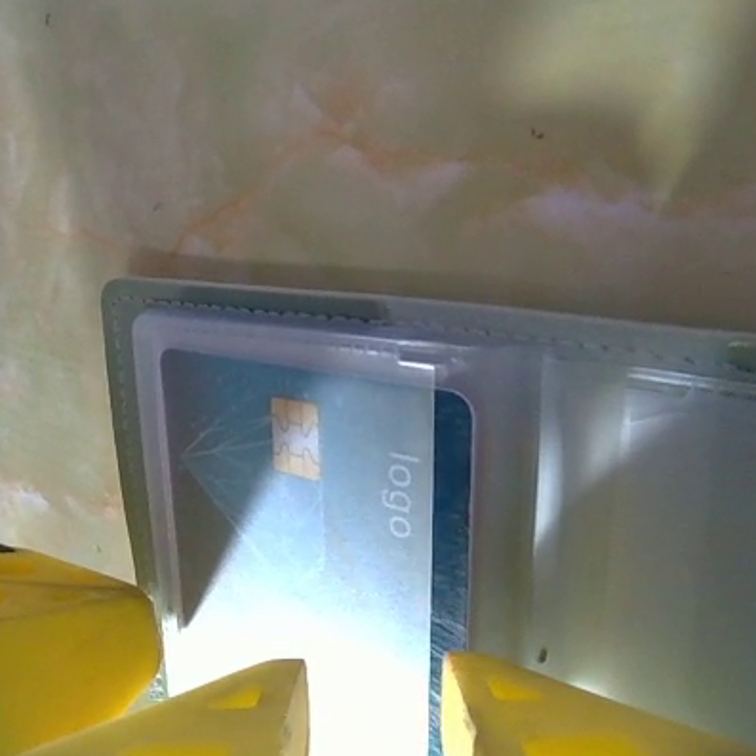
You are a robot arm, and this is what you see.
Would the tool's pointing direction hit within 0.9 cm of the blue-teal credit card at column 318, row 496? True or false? False
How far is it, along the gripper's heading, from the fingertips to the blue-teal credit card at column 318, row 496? The blue-teal credit card at column 318, row 496 is 0.017 m ahead.
